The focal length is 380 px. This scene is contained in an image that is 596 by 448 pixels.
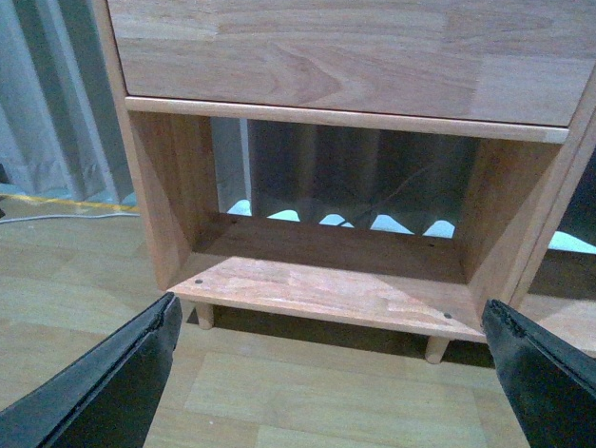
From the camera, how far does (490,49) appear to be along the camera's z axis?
0.382 metres

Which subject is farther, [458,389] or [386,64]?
[458,389]

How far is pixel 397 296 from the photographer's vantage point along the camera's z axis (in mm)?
674

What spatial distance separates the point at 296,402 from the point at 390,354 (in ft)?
0.718

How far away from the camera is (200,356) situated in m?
0.743

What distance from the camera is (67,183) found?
1.089 meters

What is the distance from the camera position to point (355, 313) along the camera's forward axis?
0.634 metres

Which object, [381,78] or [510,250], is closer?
[381,78]

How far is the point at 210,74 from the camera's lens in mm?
438

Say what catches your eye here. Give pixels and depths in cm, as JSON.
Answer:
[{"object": "short peg leg", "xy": [205, 317], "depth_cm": 76.3}, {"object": "wood floor", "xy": [327, 407], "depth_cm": 64.6}]

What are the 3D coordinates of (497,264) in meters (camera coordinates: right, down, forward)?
(0.296, 0.061, 0.559)

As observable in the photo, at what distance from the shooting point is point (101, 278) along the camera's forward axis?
3.101ft

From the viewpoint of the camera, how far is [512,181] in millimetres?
521

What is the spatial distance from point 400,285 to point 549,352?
0.634 metres

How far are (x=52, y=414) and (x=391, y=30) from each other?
42.1cm

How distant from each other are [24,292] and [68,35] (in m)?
0.605

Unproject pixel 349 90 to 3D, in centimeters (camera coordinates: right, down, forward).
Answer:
(5.7, -14.7, 42.1)

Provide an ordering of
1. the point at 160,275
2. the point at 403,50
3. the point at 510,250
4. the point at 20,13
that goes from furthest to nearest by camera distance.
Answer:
the point at 20,13 > the point at 160,275 > the point at 510,250 > the point at 403,50
